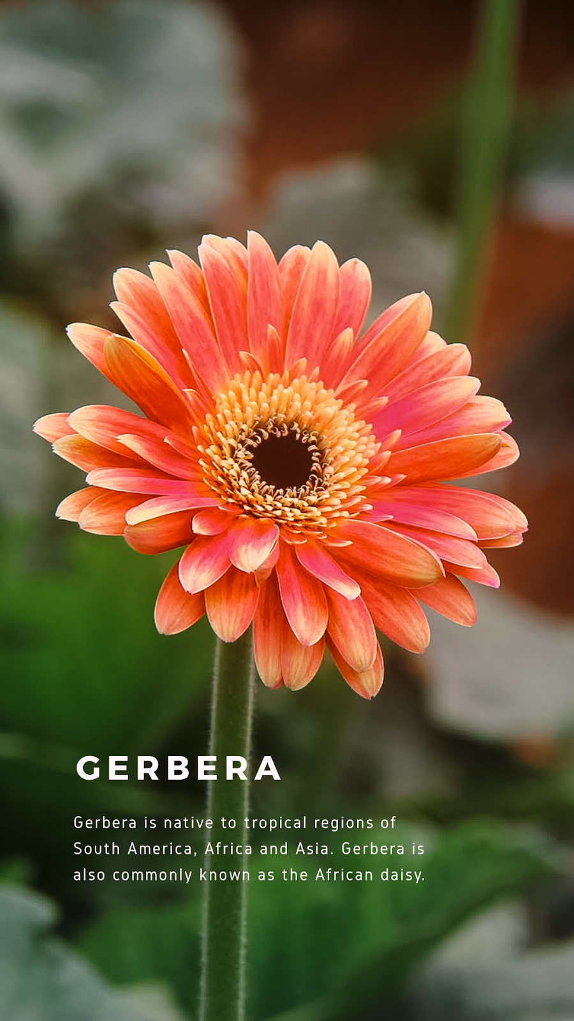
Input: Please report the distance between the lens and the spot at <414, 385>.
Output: 0.330 m.
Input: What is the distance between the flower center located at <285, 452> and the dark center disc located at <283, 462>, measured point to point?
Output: 0.003 m.
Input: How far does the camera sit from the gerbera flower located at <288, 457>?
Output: 0.334 m.
